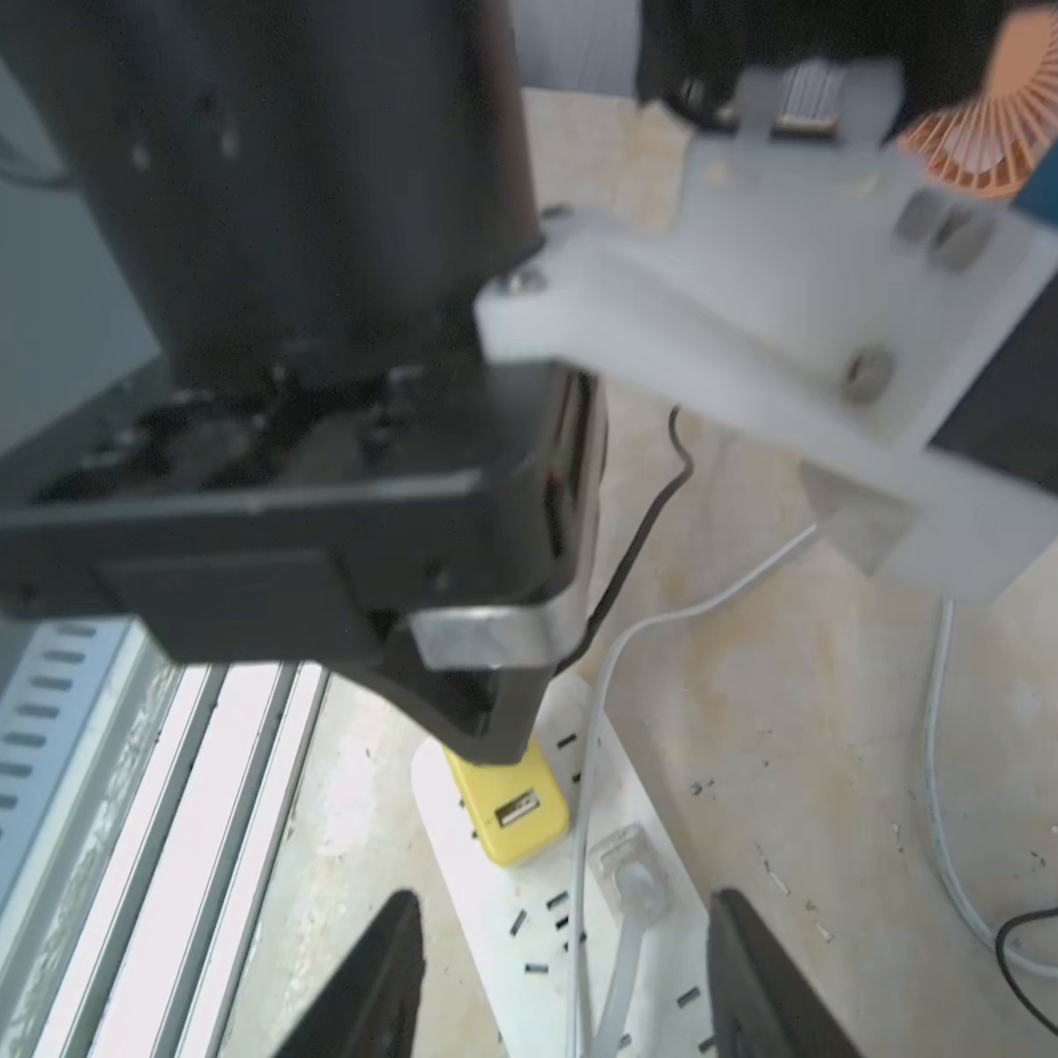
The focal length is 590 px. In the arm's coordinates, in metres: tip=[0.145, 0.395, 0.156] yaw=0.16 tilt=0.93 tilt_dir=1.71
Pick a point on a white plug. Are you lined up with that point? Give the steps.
White plug: at (634, 866)
Where the gripper would land if lowered vertically: (562, 882)
Error right in the image ~ 0.027 m
Error up in the image ~ 0.005 m
Image right, in the arm's axes = (cos(yaw), sin(yaw)) = (cos(0.16), sin(0.16)) = (0.987, 0.159)
Image up, in the arm's axes = (-sin(yaw), cos(yaw)) = (-0.159, 0.987)
Move = error right * image right + error up * image up = 0.027 * (0.987, 0.159) + 0.005 * (-0.159, 0.987) = (0.026, 0.009) m
Goal = tip + move = (0.145, 0.395) + (0.026, 0.009) = (0.171, 0.404) m
Distance to move = sqrt(0.026**2 + 0.009**2) = 0.028 m
Lined up (within 0.02 m)? 0.028 >= 0.02, so no
